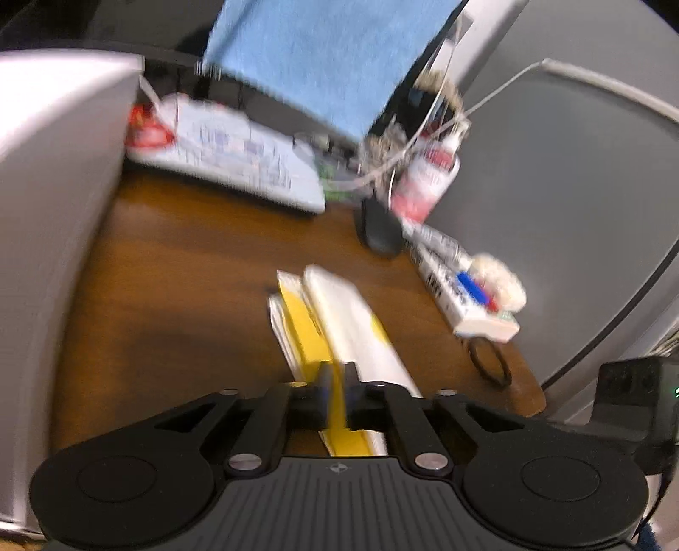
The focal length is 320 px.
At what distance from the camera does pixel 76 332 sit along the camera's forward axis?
0.125 meters

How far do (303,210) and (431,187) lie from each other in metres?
0.229

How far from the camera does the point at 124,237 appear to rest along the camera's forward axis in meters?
0.189

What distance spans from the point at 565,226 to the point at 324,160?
37.3cm

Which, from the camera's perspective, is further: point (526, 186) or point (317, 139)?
point (317, 139)

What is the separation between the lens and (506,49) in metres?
0.410

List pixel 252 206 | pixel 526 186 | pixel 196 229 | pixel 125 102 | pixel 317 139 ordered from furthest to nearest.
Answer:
1. pixel 317 139
2. pixel 526 186
3. pixel 252 206
4. pixel 196 229
5. pixel 125 102

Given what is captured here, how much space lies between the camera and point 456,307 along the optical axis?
1.062 ft

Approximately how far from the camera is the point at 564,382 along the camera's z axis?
12.82 inches

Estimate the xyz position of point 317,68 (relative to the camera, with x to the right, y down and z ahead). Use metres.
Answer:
(-0.033, -0.328, 0.368)

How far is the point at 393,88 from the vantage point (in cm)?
42.6

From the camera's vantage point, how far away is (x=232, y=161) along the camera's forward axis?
0.944ft

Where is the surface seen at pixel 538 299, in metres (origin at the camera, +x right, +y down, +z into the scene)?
(0.276, 0.005, 0.378)

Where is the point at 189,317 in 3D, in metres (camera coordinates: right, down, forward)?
(-0.093, 0.013, 0.178)

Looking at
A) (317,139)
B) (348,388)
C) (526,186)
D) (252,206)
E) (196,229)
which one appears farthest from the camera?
(317,139)

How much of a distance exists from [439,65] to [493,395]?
0.654 metres

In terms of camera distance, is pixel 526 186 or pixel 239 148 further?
pixel 526 186

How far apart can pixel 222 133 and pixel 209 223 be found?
146 mm

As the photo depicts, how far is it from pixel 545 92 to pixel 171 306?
0.587m

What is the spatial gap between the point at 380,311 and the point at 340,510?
0.244 meters

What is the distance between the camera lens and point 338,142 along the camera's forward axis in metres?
0.494

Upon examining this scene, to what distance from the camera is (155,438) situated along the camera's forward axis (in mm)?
61

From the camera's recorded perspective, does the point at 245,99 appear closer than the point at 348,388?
No
